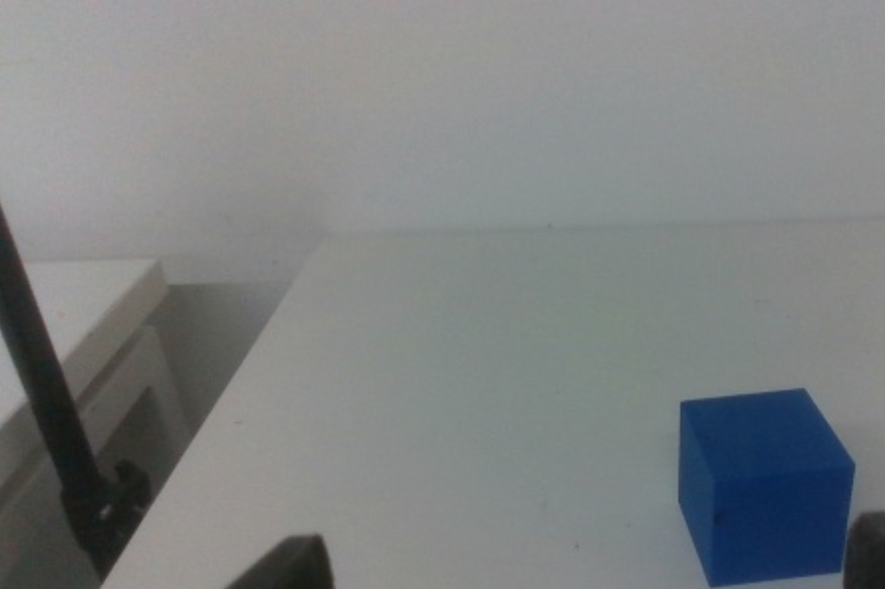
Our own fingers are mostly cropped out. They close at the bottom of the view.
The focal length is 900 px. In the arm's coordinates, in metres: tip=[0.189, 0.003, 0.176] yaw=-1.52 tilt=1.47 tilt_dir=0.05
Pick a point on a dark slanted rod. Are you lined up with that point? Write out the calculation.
Dark slanted rod: pixel (20, 339)
Where the gripper would land if it went straight down: below the picture
Gap right in the picture ≈ -0.270 m
Gap up in the picture ≈ 0.305 m
Picture right, in the arm's axes = (cos(yaw), sin(yaw)) = (cos(-1.52), sin(-1.52)) = (0.051, -0.999)
Picture up, in the arm's axes = (-sin(yaw), cos(yaw)) = (0.999, 0.051)
Move = gap right · picture right + gap up · picture up = -0.270 · (0.051, -0.999) + 0.305 · (0.999, 0.051) = (0.291, 0.285) m
Goal = tip + move = (0.189, 0.003) + (0.291, 0.285) = (0.480, 0.288) m
Length of the move = √(0.291² + 0.285²) = 0.407 m
Lined up (within 0.02 m)? 0.407 ≥ 0.02, so no
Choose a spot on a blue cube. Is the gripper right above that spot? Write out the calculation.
Blue cube: pixel (766, 484)
Where the gripper would land if it went straight down: below the picture
Gap right in the picture ≈ 0.061 m
Gap up in the picture ≈ 0.158 m
Picture right, in the arm's axes = (cos(yaw), sin(yaw)) = (cos(-1.52), sin(-1.52)) = (0.051, -0.999)
Picture up, in the arm's axes = (-sin(yaw), cos(yaw)) = (0.999, 0.051)
Move = gap right · picture right + gap up · picture up = 0.061 · (0.051, -0.999) + 0.158 · (0.999, 0.051) = (0.161, -0.053) m
Goal = tip + move = (0.189, 0.003) + (0.161, -0.053) = (0.350, -0.050) m
Length of the move = √(0.161² + (-0.053)²) = 0.169 m
Lined up (within 0.02 m)? 0.169 ≥ 0.02, so no
